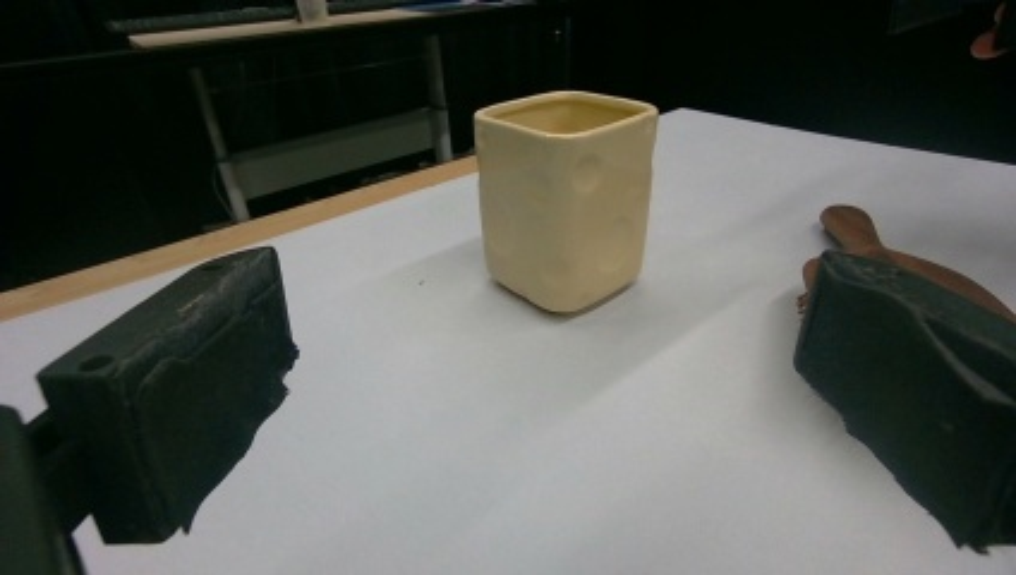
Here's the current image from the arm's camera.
The estimated width of the cup near (566, 142) is 96 millimetres.
The true length of the cup near (566, 142), not its pixel size, is 138 millimetres.
